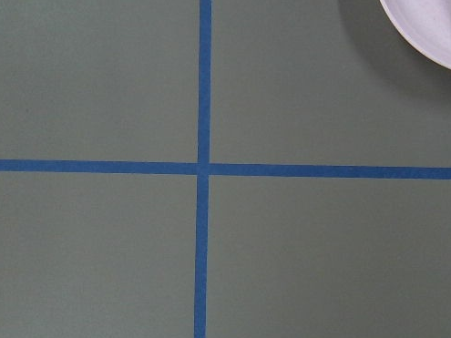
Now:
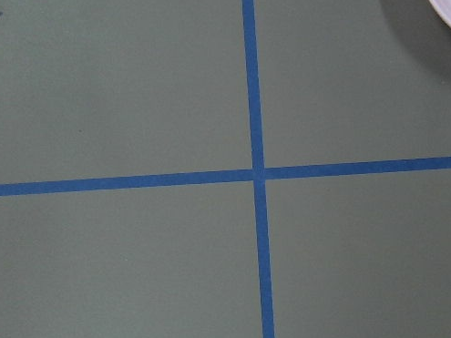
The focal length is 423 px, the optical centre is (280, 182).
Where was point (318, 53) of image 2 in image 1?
[272, 52]
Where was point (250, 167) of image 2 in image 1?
[194, 161]
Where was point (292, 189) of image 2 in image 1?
[235, 186]
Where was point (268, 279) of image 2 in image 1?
[204, 275]
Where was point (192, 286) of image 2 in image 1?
[127, 276]
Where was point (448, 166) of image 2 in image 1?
[393, 176]
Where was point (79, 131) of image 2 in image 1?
[25, 111]
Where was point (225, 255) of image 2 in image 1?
[162, 247]
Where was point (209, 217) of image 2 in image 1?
[149, 208]
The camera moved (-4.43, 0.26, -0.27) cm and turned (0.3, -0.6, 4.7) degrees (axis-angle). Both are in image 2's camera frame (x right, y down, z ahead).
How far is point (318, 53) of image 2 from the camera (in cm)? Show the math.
Match in image 1: (272, 52)
Lens distortion: small
Without the rotation = (272, 52) rotated by (-0.3, 0.6, -4.7) degrees = (266, 55)
Shift in x = 266 - 318 = -52 px
Pixels from centre = 266 - 280 = -14 px
Depth = (focal length * move right - pixels from centre * move ahead) / shift = (423 * (-4.43) - (-14) * (-0.27)) / (-52) = (-1873.89 - 3.78) / (-52) = -1877.67 / (-52) = 36.1 cm
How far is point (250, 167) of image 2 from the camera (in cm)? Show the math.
Match in image 1: (194, 161)
Lens distortion: small
Without the rotation = (194, 161) rotated by (-0.3, 0.6, -4.7) degrees = (197, 170)
Shift in x = 197 - 250 = -53 px
Pixels from centre = 197 - 280 = -83 px
Depth = (focal length * move right - pixels from centre * move ahead) / shift = (423 * (-4.43) - (-83) * (-0.27)) / (-53) = (-1873.89 - 22.41) / (-53) = -1896.3 / (-53) = 35.8 cm
